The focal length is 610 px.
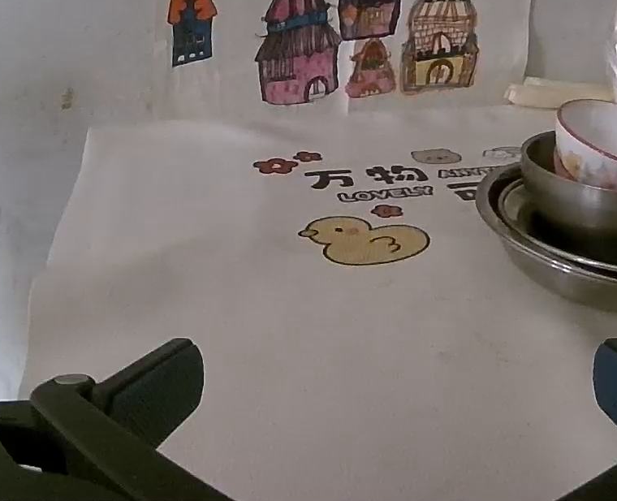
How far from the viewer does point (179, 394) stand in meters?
0.131

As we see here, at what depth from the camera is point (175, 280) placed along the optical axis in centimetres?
30.2

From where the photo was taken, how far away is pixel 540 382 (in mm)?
231

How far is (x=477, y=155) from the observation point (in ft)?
1.531

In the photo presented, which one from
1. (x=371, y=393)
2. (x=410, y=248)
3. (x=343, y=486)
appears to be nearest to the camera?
(x=343, y=486)

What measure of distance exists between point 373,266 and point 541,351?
4.01 inches

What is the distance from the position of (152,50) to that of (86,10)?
7.1 cm

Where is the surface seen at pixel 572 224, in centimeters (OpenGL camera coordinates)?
(12.8, 1.1, -27.7)

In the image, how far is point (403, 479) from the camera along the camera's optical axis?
193 mm

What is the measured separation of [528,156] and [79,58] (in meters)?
0.391

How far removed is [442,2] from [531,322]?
0.389 metres

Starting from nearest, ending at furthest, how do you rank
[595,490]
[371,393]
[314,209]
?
1. [595,490]
2. [371,393]
3. [314,209]

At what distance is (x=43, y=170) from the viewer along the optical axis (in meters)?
0.532

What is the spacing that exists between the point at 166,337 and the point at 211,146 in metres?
0.249

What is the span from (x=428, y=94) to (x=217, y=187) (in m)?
0.273

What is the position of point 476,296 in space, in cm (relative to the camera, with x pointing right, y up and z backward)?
(8.2, -2.3, -28.9)

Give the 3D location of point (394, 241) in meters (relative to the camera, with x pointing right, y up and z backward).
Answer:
(0.049, 0.005, -0.342)

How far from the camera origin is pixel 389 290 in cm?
29.7

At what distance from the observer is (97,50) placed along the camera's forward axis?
49.6 cm

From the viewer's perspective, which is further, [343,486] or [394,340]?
[394,340]

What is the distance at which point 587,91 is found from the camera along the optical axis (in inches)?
23.15

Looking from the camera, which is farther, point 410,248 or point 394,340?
point 410,248
